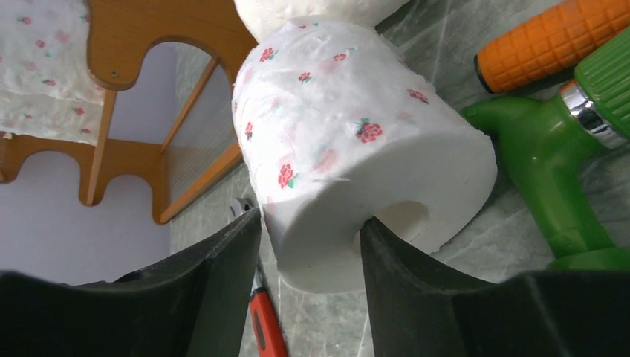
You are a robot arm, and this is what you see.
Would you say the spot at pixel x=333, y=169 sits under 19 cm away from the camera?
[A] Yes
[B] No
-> A
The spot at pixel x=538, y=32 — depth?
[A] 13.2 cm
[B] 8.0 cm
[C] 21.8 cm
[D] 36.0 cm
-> A
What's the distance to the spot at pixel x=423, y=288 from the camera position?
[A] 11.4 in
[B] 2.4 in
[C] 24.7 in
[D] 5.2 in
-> B
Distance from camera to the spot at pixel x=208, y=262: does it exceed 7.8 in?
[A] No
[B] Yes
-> A
